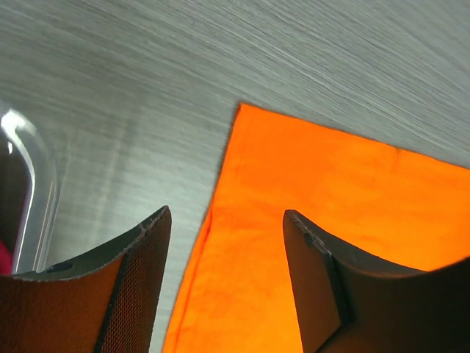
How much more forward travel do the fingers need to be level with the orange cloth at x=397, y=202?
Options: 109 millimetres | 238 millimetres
109 millimetres
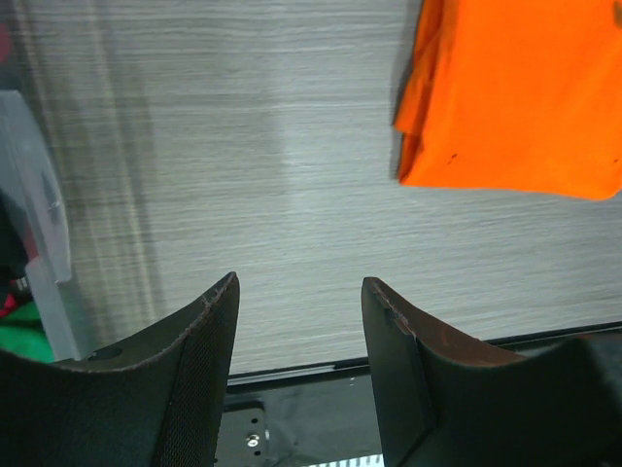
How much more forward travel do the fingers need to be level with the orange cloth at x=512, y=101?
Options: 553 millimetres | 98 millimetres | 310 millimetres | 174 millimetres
174 millimetres
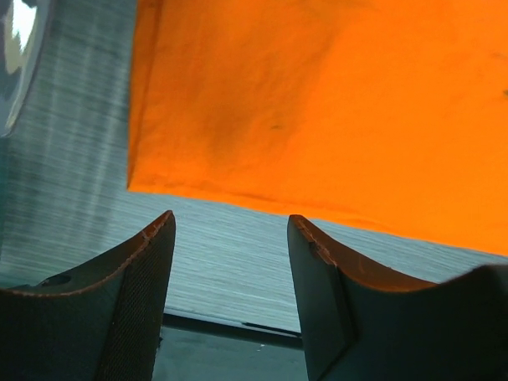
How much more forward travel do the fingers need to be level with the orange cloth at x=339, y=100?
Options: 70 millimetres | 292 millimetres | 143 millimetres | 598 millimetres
70 millimetres
